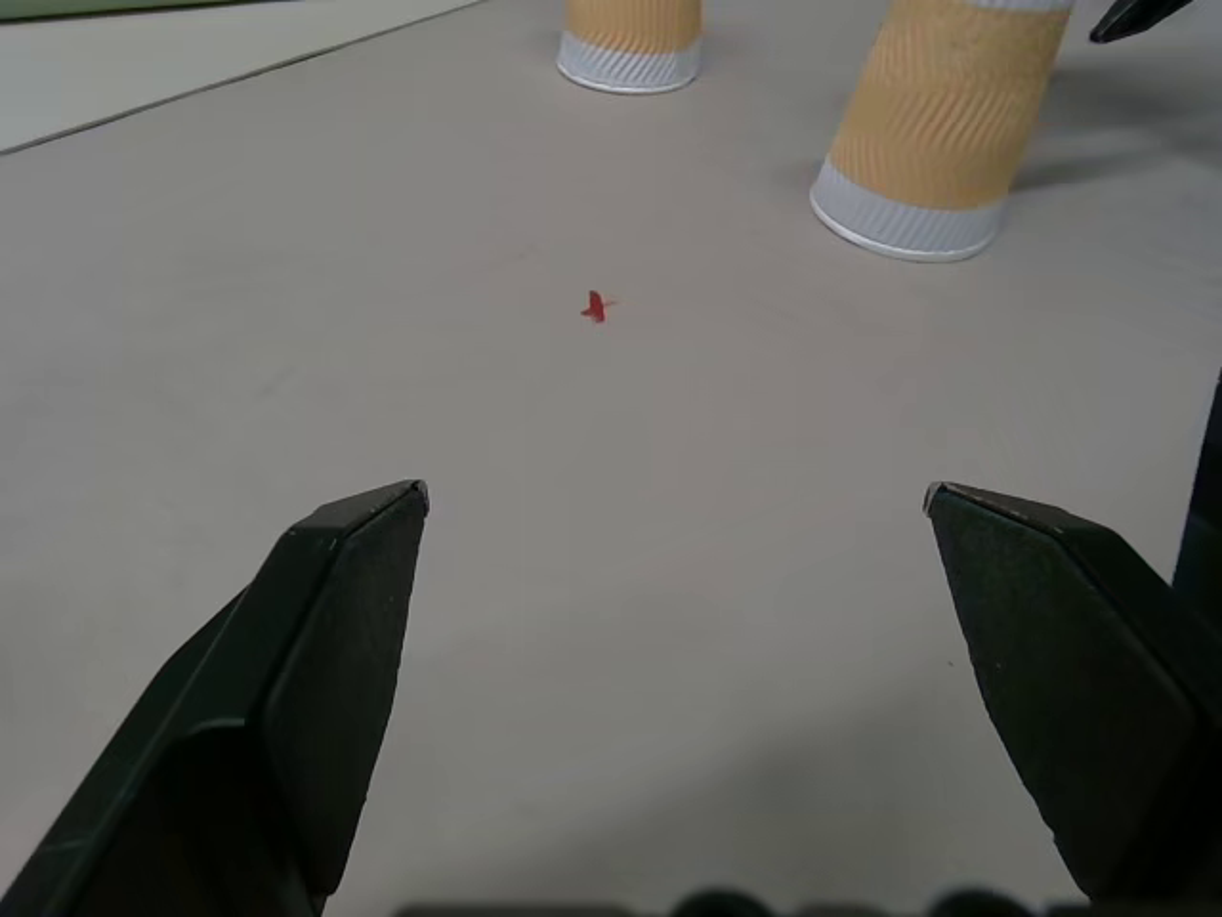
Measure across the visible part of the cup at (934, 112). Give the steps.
Actual size ≈ 6.1 cm
Edges: (858, 86), (1026, 144)
Apparent size = √((1026 - 858)² + (144 - 86)²) = 178 px
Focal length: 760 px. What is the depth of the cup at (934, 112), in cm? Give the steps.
Distance = focal length × actual size / apparent size = 760 × 6.1 / 178 = 26.0 cm
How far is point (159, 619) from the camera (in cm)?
16.4
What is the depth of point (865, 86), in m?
0.27
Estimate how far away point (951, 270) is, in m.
0.28
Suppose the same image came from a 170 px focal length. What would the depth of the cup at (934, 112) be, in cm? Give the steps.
Distance = focal length × actual size / apparent size = 170 × 6.1 / 178 = 5.8 cm
